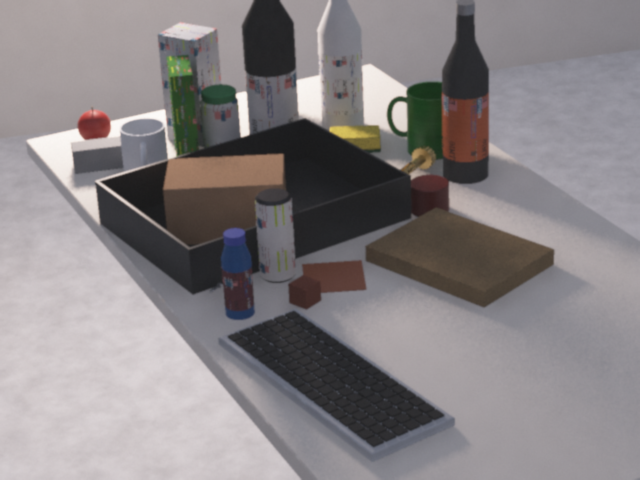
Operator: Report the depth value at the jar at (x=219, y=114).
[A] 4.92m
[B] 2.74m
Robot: B
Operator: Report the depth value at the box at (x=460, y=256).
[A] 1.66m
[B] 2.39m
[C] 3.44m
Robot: B
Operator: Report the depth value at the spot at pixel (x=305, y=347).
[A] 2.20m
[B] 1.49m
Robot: A
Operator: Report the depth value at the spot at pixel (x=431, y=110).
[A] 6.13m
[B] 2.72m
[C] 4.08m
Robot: B
